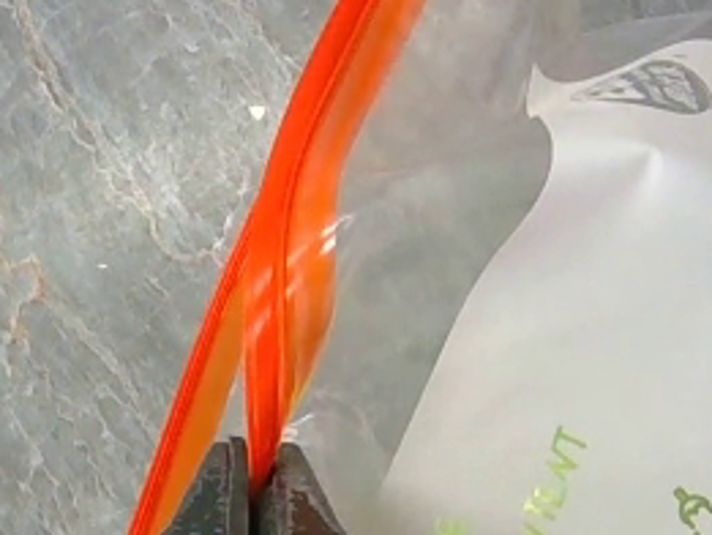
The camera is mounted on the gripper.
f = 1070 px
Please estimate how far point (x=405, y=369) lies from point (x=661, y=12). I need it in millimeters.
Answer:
Straight line: 183 mm.
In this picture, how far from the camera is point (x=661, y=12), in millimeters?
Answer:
The camera is 287 mm from point (x=661, y=12).
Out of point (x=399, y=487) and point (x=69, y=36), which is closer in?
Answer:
Should be point (x=399, y=487).
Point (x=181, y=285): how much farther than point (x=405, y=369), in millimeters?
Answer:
177 mm farther.
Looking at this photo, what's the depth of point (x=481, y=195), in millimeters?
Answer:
It's 142 mm away.
